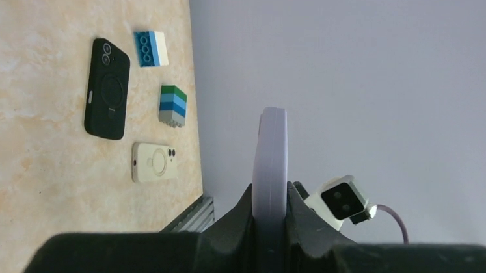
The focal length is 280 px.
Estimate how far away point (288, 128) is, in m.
0.854
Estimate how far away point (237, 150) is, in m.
0.890
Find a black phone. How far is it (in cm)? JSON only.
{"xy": [109, 70], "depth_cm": 44.0}
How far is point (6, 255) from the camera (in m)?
0.298
